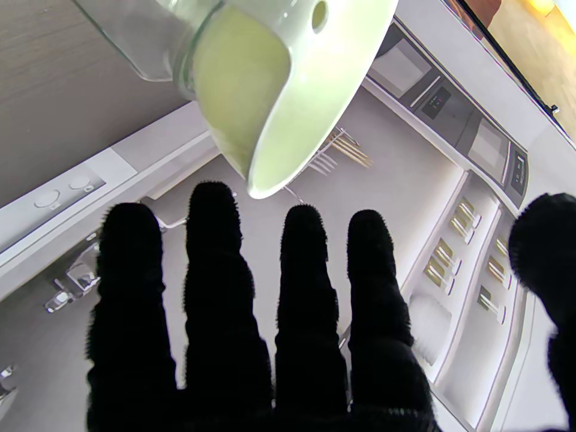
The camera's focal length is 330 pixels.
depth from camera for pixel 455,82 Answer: Somewhere near 0.941 metres.
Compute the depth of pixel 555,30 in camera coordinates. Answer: 2.662 metres from the camera.
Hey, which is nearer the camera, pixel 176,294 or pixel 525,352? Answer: Should be pixel 176,294.
